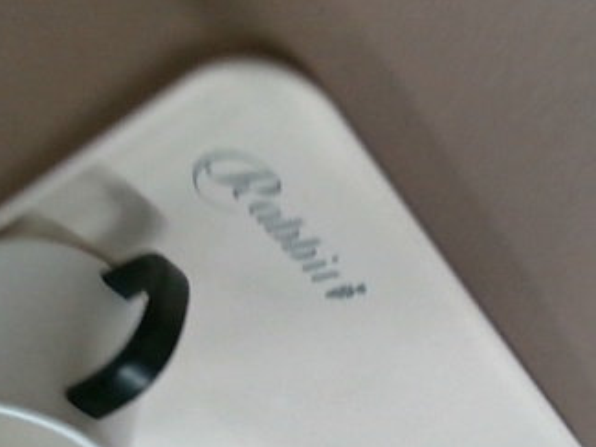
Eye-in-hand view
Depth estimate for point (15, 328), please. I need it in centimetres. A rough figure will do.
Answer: roughly 23 centimetres
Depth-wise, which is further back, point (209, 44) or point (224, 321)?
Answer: point (224, 321)
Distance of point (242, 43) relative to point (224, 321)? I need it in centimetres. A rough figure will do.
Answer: roughly 12 centimetres
